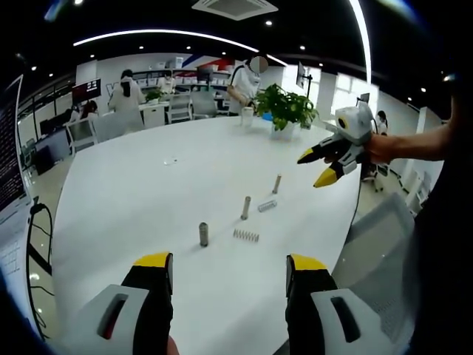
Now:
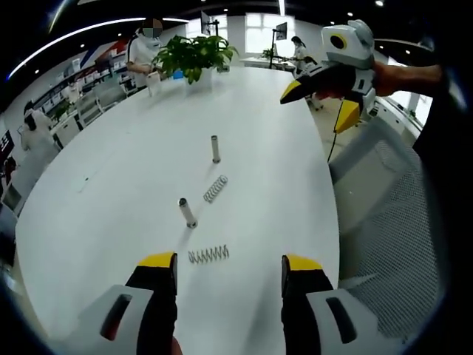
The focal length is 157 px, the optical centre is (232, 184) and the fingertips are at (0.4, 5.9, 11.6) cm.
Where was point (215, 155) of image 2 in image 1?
[275, 188]
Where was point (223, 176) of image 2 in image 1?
[275, 201]
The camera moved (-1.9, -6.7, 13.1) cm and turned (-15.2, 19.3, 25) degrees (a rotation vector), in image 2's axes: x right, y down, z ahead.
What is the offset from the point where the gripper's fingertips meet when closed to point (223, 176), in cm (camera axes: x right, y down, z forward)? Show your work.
In image 1: (275, 201)
Lens distortion: small
With the camera's turn undone = (275, 201) rotated by (15.2, -19.3, -25) degrees = (217, 152)
Disparity in y = 152 − 176 = -24 px
Pixels from centre = 152 − 184 = -32 px
Depth = (focal length × move down − pixels from centre × move ahead) / disparity = (157 × (-6.7) − (-32) × 13.1) / (-24) = (-1051.9 − (-419.2)) / (-24) = -632.7 / (-24) = 26.4 cm
Right of the camera = (x − centre x) × depth / focal length = (223 − 232) × 26.4 / 157 = -1.5 cm
Down from the camera = (y − centre y) × depth / focal length = (176 − 184) × 26.4 / 157 = -1.3 cm
Offset = (right, down, depth) − fingertips = (-1.5, -1.3, 26.4) − (0.4, 5.9, 11.6) = (-1.9, -7.2, 14.8) cm
Between the fingers? no
